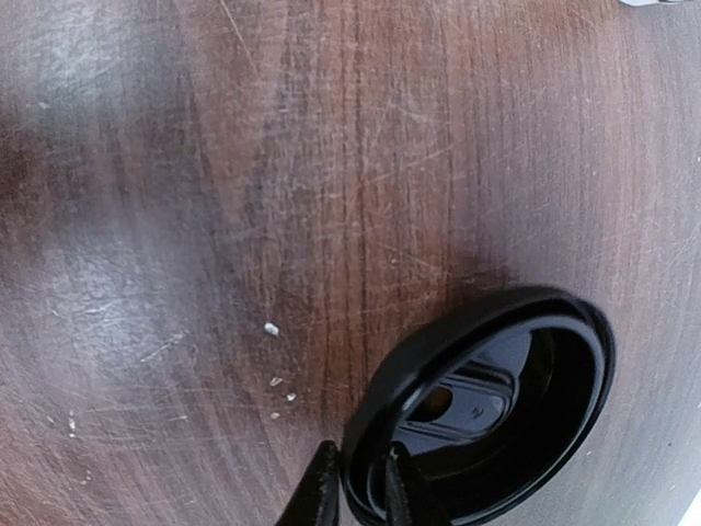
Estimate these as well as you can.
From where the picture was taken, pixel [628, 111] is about 10.0 cm away.
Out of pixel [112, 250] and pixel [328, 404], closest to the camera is pixel [112, 250].
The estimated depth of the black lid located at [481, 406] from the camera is 10.4 cm.
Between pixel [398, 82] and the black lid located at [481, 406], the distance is 9.4 cm.
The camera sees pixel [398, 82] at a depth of 8.4 cm.
